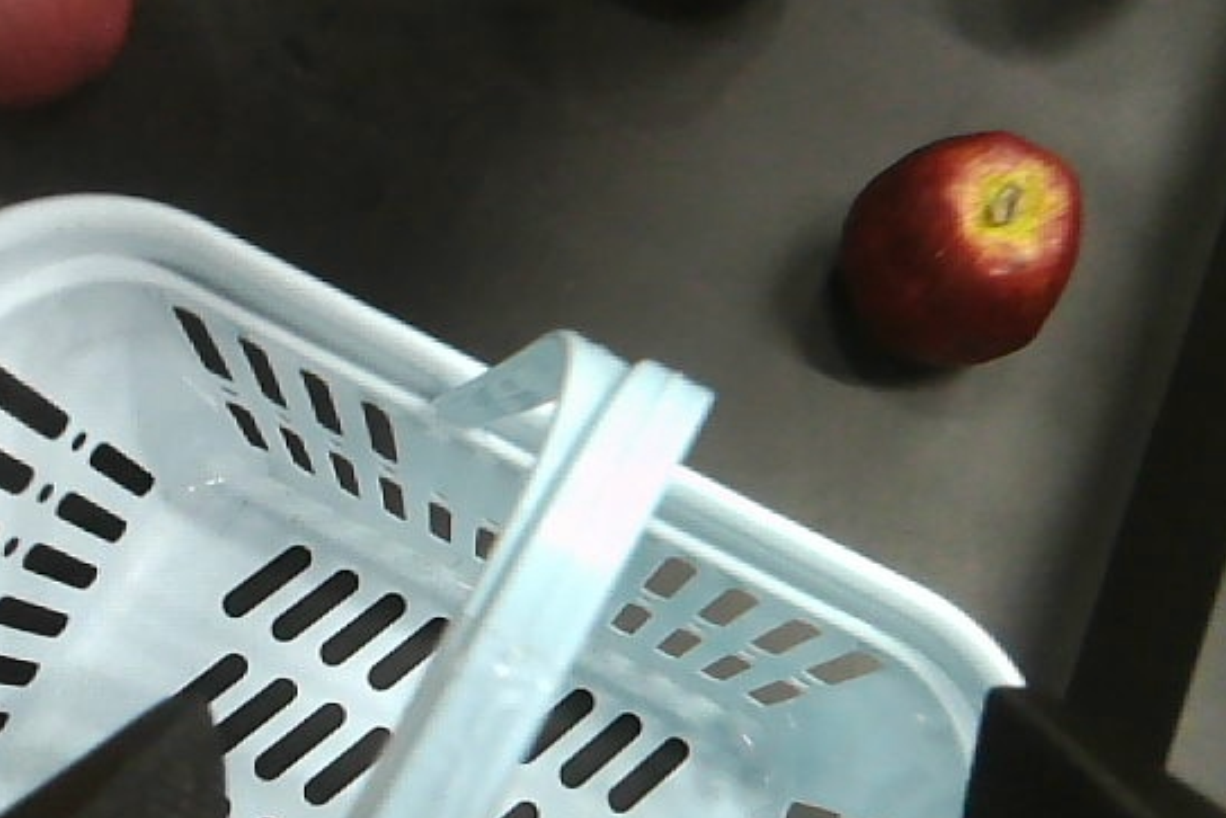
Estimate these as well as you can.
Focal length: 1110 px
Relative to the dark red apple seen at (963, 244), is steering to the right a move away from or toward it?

toward

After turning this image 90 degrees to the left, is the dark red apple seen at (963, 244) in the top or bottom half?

top

